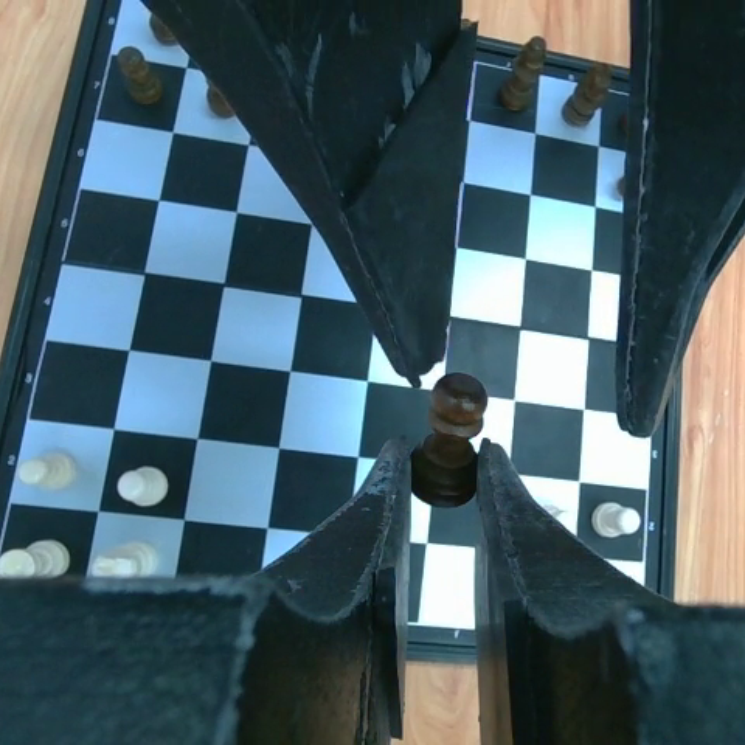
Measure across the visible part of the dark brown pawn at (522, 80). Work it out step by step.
Physical span: about 4.0 cm
Edge pixels: (508, 109), (543, 40)
Apparent span = sqrt((543 - 508)^2 + (109 - 40)^2) = 77 px
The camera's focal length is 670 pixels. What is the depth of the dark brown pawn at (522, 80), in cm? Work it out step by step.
Depth = focal length * physical span / apparent span = 670 * 4.0 / 77 = 34.8 cm
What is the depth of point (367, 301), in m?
0.121
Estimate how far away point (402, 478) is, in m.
0.121
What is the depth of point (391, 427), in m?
0.312
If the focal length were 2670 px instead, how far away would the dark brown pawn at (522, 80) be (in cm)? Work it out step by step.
Depth = focal length * physical span / apparent span = 2670 * 4.0 / 77 = 138.7 cm
